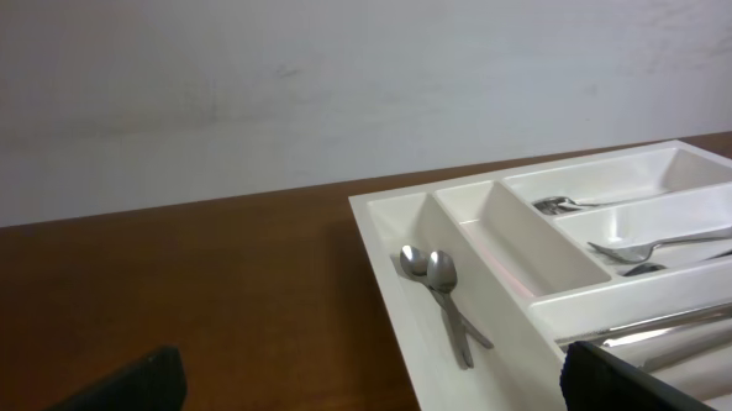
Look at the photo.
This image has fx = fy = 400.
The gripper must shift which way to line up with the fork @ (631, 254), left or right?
right
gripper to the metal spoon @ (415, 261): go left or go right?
right
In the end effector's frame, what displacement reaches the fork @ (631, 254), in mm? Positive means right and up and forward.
[251, -128, 268]
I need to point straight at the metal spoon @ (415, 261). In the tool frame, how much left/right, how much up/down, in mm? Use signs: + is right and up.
[39, -137]
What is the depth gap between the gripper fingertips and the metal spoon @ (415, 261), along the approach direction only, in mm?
270
